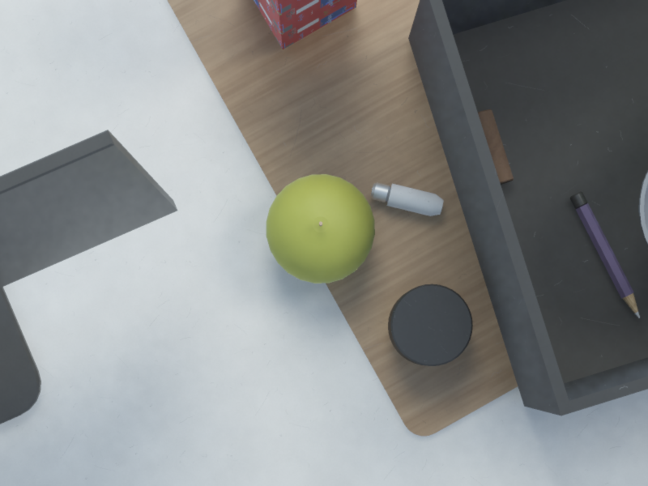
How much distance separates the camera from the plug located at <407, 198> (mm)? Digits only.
1123
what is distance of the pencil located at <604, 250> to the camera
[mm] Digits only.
1125
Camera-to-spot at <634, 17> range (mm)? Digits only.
1149
